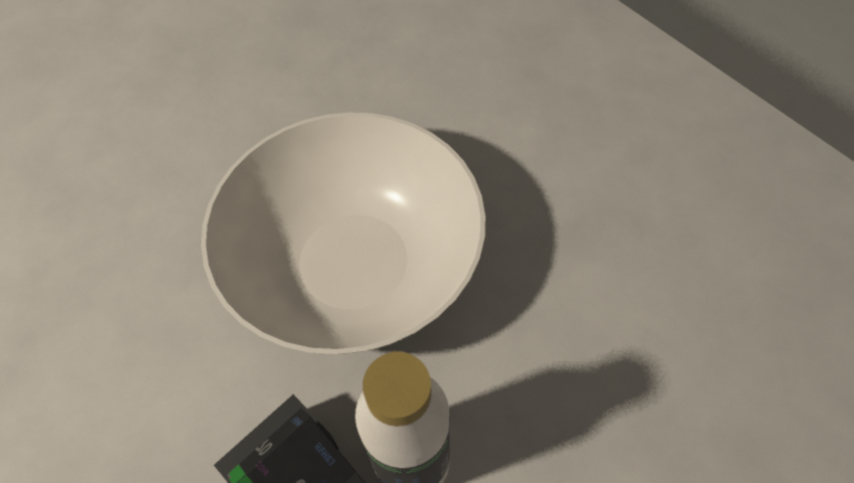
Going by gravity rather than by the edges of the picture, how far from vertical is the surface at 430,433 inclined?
20°
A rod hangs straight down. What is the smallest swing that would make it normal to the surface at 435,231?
42°
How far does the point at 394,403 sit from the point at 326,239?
22.3 centimeters
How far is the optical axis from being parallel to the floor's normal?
31°
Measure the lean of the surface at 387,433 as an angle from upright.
20°
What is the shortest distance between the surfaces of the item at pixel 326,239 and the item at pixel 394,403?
3.1 centimeters
